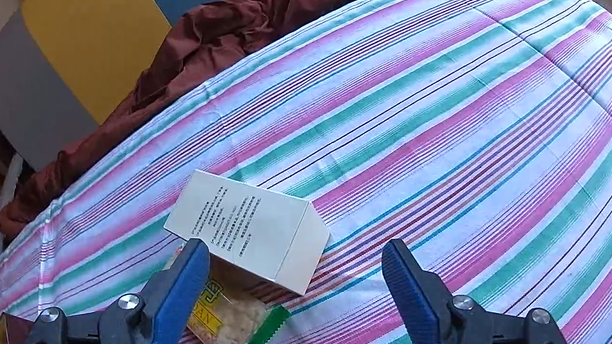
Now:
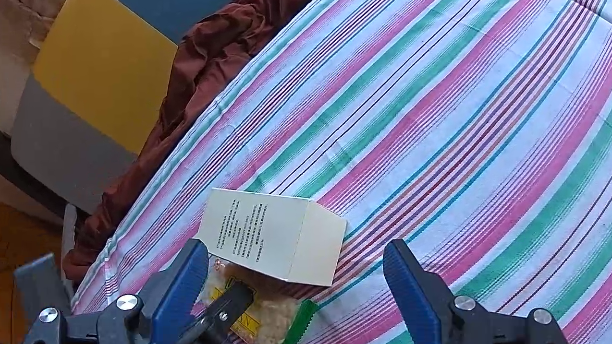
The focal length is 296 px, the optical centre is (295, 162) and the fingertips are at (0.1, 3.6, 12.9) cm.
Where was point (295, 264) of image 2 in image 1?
[285, 264]
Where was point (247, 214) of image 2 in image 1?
[235, 205]
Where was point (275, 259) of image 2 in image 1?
[262, 257]
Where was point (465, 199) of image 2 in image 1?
[451, 232]
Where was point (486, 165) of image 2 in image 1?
[473, 205]
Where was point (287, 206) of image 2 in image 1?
[283, 204]
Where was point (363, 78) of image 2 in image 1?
[368, 100]
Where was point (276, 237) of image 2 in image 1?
[266, 234]
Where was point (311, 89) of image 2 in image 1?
[312, 98]
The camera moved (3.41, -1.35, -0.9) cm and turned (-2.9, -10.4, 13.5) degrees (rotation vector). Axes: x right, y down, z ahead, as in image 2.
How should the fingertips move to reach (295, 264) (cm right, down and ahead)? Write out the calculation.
Same point in image 1: (285, 264)
Lens distortion: small
Without the rotation = (285, 264) rotated by (2.9, 10.4, -13.5) degrees = (361, 242)
Disparity in x = 361 − 295 = 66 px
Pixels from centre = 361 − 295 = 66 px
Depth = (focal length × move right − pixels from centre × move ahead) / disparity = (296 × 3.41 − 66 × (-0.9)) / 66 = (1009.36 − (-59.4)) / 66 = 1068.76 / 66 = 16.2 cm
Right of the camera ≈ 0.0 cm
Down from the camera ≈ 5.8 cm
Offset = (right, down, depth) − fingertips = (0.0, 5.8, 16.2) − (0.1, 3.6, 12.9) = (-0.1, 2.2, 3.3) cm
If I closed now, would that point be between the fingertips? no
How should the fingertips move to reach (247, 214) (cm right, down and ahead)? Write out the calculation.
Same point in image 1: (235, 205)
Lens distortion: small
Without the rotation = (235, 205) rotated by (2.9, 10.4, -13.5) degrees = (299, 196)
Disparity in x = 299 − 247 = 52 px
Pixels from centre = 299 − 295 = 4 px
Depth = (focal length × move right − pixels from centre × move ahead) / disparity = (296 × 3.41 − 4 × (-0.9)) / 52 = (1009.36 − (-3.6)) / 52 = 1012.96 / 52 = 19.5 cm
Right of the camera = (x − centre x) × depth / focal length = (247 − 295) × 19.5 / 296 = -3.2 cm
Down from the camera = (y − centre y) × depth / focal length = (214 − 162) × 19.5 / 296 = 3.4 cm
Offset = (right, down, depth) − fingertips = (-3.2, 3.4, 19.5) − (0.1, 3.6, 12.9) = (-3.3, -0.2, 6.6) cm
If I closed now, would that point be between the fingertips? no
